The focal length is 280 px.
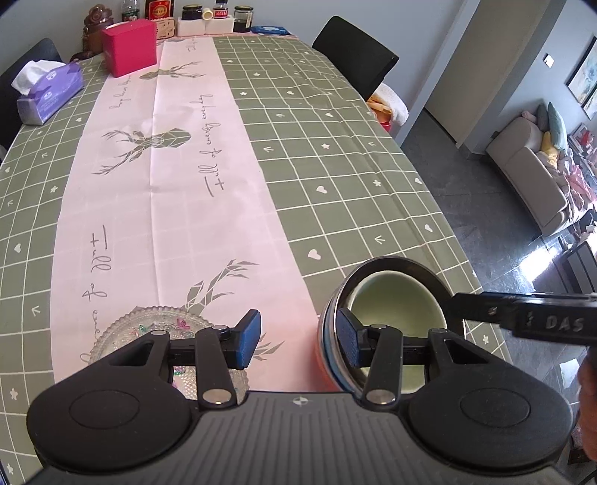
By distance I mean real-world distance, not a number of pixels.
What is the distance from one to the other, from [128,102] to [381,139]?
50.0 cm

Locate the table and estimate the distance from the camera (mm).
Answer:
[335, 156], 431 mm

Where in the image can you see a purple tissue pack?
[50, 93]

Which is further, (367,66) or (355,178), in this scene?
(367,66)

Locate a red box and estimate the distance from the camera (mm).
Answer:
(128,46), 416 mm

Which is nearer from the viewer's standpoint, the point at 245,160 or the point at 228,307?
the point at 228,307

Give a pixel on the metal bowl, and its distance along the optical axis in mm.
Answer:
[388,263], 210 mm

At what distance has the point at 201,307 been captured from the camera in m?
0.261

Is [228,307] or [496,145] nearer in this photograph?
[228,307]

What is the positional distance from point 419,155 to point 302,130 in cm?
172.8

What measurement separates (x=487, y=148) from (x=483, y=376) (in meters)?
2.775

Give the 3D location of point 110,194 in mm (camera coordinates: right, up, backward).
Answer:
(-248, 71, -301)

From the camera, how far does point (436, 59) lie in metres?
1.065

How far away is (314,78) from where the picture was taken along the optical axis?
1.915 feet

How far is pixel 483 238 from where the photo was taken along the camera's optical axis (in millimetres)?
1568

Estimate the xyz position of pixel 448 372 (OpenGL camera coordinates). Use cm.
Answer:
(4.1, -3.4, -6.3)

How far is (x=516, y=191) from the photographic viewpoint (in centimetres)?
184.8

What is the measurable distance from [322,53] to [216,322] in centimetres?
85.9

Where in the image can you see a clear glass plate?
[149,321]

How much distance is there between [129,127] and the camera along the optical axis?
1.221 feet

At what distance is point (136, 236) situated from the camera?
282mm

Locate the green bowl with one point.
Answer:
(395, 306)

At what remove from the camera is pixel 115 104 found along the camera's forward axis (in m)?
0.401
